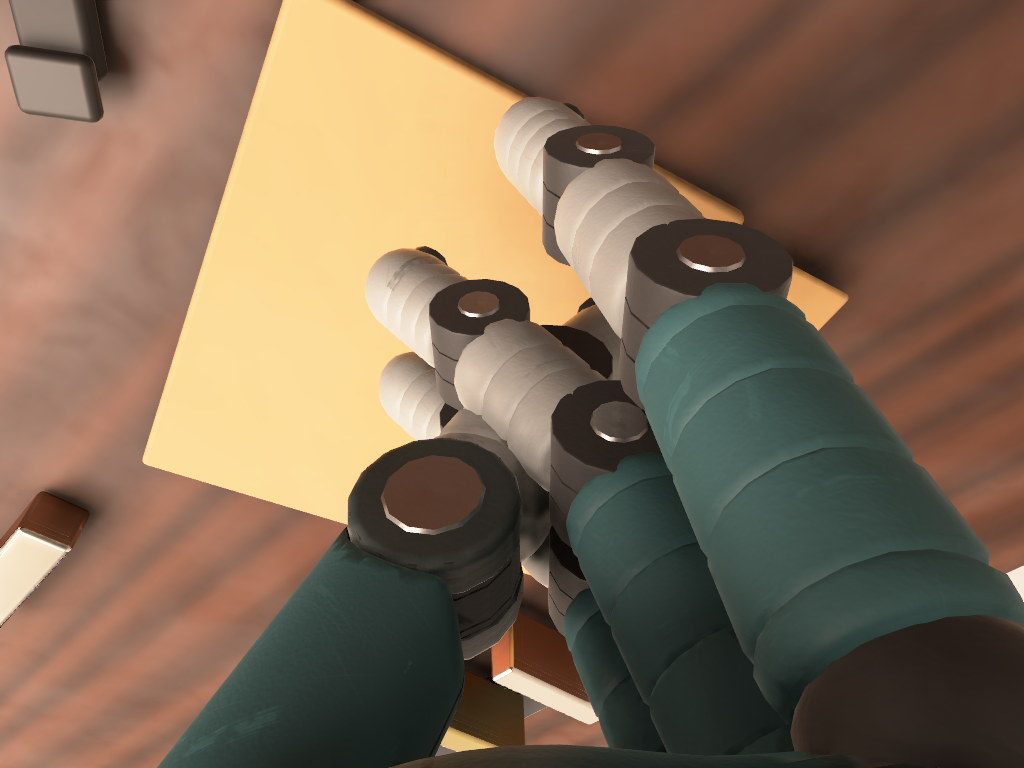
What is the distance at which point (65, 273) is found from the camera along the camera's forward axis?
0.652 ft

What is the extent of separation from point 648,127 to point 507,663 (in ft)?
0.645

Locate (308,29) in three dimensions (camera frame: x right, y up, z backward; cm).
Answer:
(-4.3, 7.5, -15.6)

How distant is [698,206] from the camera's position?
18.5cm

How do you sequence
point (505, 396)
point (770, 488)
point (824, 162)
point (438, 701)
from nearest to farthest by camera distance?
point (770, 488)
point (438, 701)
point (505, 396)
point (824, 162)

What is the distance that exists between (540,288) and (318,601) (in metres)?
0.129

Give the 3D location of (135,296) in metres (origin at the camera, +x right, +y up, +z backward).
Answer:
(-0.104, 0.024, -0.204)

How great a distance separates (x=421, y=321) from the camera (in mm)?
120

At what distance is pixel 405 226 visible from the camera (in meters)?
0.186

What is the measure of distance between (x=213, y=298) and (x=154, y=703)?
246mm

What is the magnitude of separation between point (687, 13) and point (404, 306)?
9.7 cm

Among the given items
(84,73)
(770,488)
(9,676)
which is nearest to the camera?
(770,488)

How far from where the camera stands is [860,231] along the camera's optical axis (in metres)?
0.198

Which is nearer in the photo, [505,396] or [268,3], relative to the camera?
[505,396]

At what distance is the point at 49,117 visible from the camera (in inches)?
6.77

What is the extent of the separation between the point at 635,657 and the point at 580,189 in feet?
0.194

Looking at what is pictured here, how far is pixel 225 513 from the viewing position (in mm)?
263

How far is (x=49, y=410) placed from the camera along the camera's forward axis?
0.230 m

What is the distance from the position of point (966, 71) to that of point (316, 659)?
188mm

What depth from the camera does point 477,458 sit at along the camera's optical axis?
0.101 metres

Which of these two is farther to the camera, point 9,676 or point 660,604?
point 9,676

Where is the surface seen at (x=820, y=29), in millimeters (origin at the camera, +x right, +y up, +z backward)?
(69, 79, -165)

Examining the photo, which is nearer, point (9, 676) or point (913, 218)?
point (913, 218)
